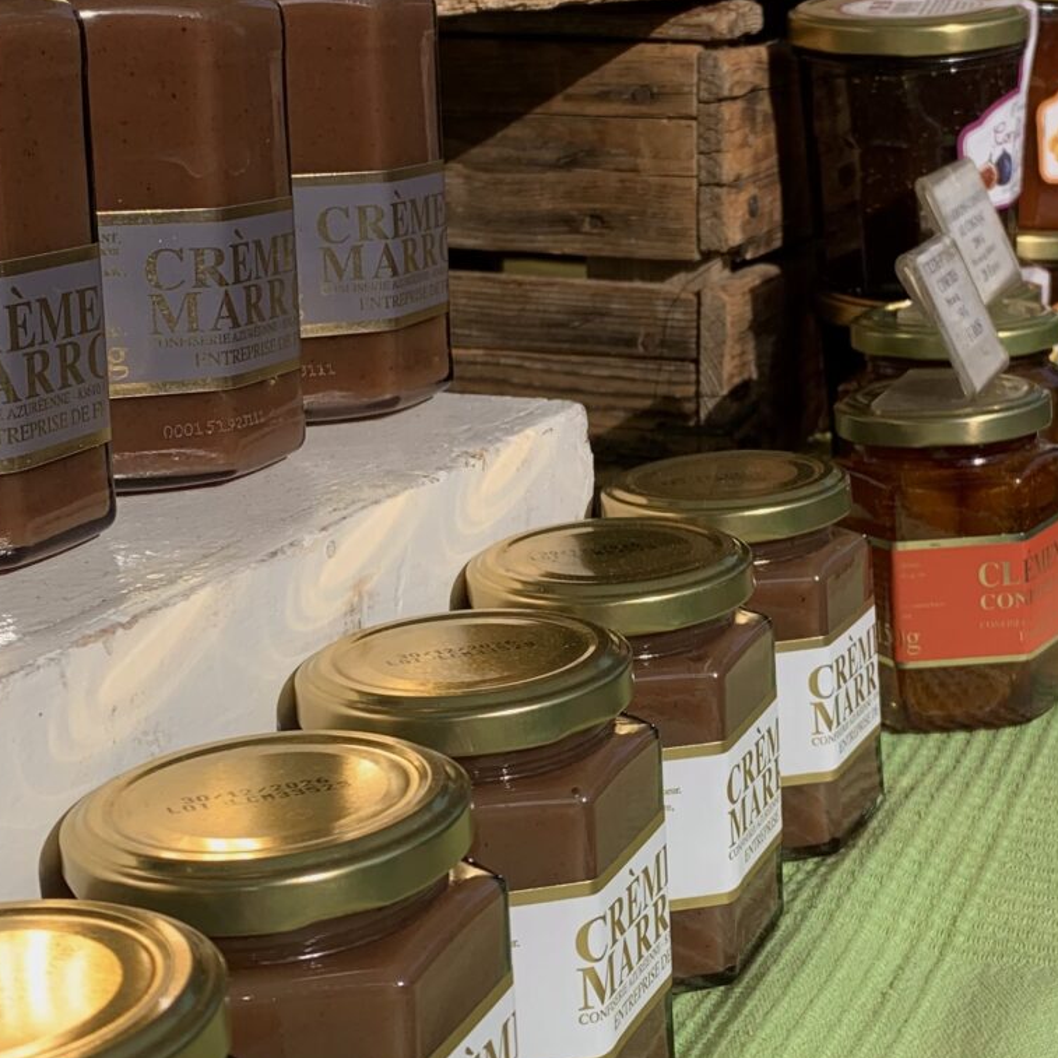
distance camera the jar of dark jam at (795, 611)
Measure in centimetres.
68.7 cm
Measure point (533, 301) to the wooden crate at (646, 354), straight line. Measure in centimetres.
4.3 cm
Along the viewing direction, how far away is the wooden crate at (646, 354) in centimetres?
92.2 cm
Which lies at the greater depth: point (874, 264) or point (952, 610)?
point (874, 264)
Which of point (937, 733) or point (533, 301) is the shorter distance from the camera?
point (937, 733)
